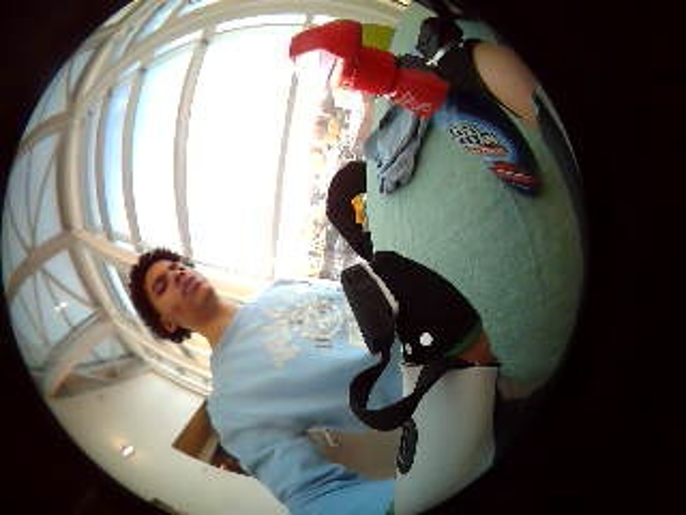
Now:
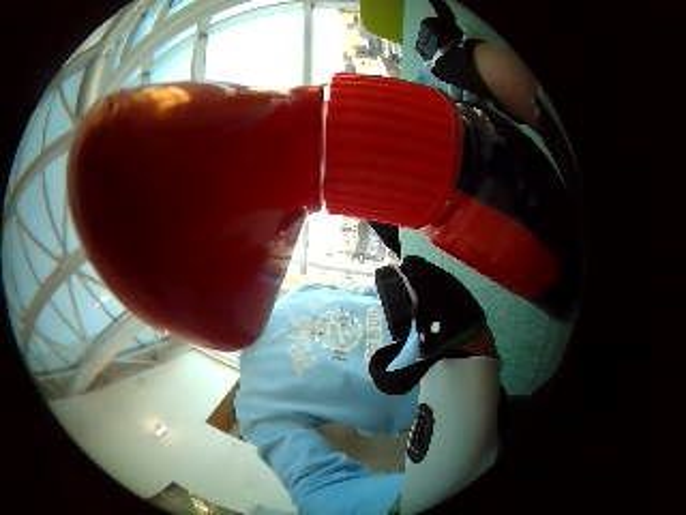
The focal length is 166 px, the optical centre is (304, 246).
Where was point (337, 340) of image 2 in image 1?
[317, 327]
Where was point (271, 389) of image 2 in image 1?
[247, 388]
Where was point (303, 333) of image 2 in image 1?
[280, 323]
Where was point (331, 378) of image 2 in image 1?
[315, 368]
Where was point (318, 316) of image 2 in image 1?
[294, 306]
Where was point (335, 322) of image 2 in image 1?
[313, 310]
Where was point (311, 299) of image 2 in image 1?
[285, 292]
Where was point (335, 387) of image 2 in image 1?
[321, 375]
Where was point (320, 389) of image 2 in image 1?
[305, 380]
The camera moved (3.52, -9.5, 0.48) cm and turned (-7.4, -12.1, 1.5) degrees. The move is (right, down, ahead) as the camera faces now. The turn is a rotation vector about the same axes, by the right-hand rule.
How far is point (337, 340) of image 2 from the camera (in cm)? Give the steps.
In image 1: (317, 327)
Lens distortion: too large to triangulate
Depth ≈ 39.4 cm
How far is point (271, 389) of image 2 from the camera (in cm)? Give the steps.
In image 1: (247, 388)
Lens distortion: too large to triangulate
Depth ≈ 34.8 cm
